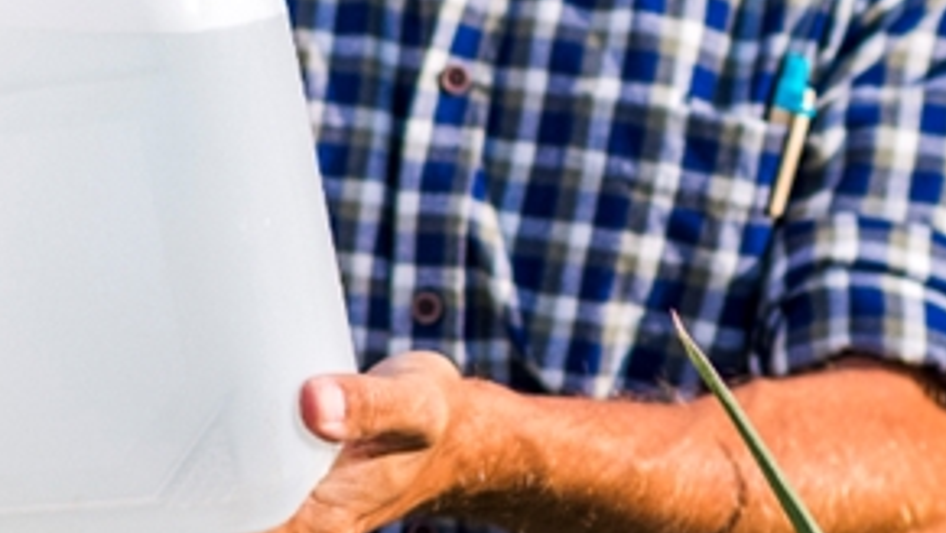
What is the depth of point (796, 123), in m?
2.316
